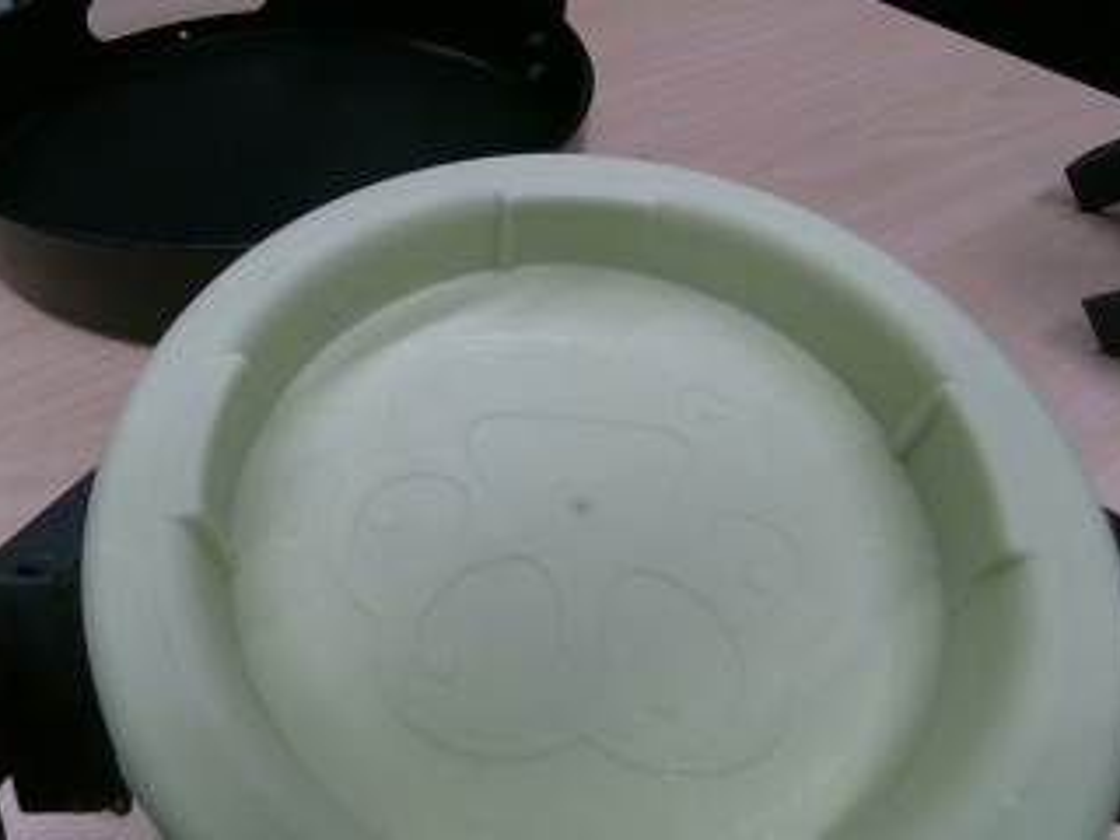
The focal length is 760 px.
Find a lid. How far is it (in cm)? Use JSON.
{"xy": [600, 544], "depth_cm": 7.4}
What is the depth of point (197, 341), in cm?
7.5
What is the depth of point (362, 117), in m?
0.34
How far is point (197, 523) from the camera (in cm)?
6.6
